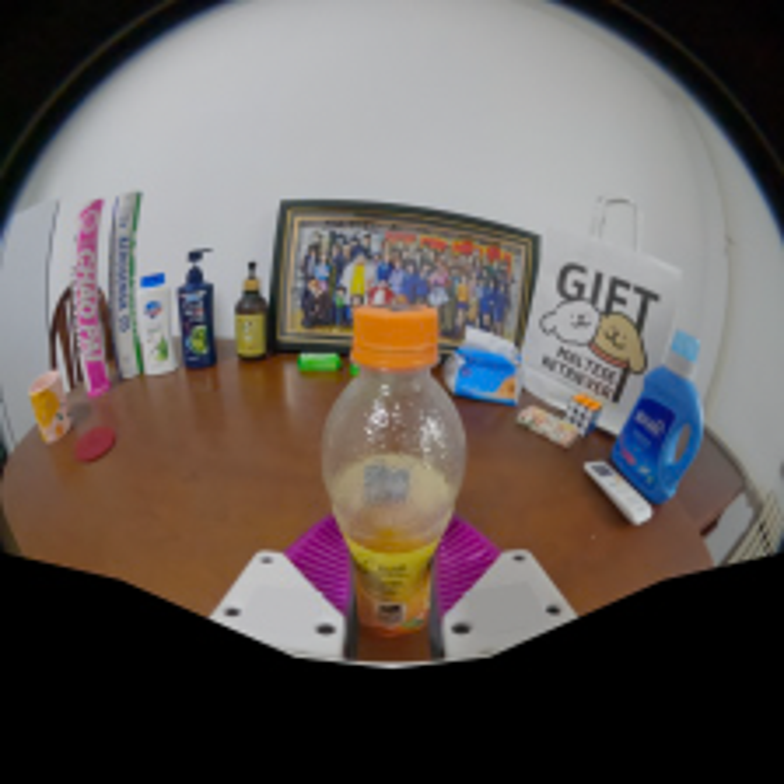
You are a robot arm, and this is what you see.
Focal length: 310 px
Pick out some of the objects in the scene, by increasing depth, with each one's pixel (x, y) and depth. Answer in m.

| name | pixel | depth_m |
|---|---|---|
| white remote control | [628, 502] | 0.278 |
| rubik's cube | [582, 411] | 0.464 |
| white gift bag | [600, 320] | 0.470 |
| blue tissue pack | [488, 376] | 0.552 |
| framed group photo | [334, 257] | 0.625 |

